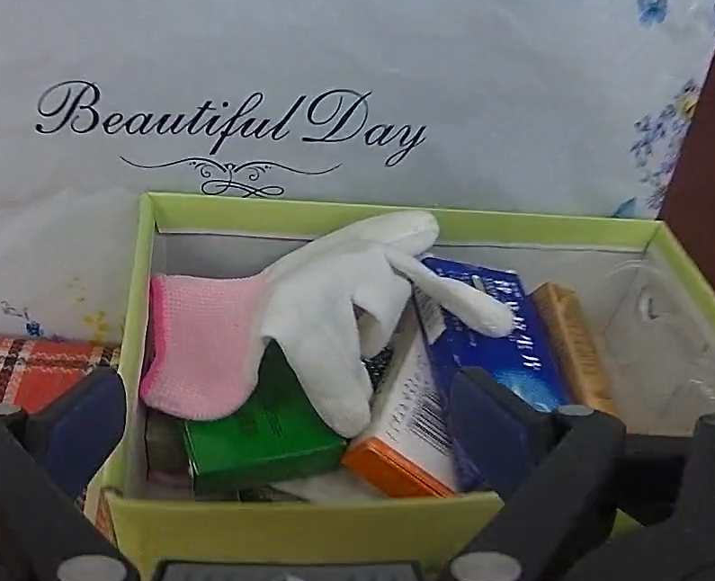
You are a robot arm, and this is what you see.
Range to pixel (342,335) in inches? Number only.
9.5
Pixel (98,424) vs pixel (46,379): is the first one nearer the camera? Answer yes or no.
yes
Next: depth of pixel (673,327) minus depth of pixel (142,170). I need it in inches. Number only.
1.9
Which sits further from the lens, pixel (217,82) or pixel (44,318)?
pixel (44,318)
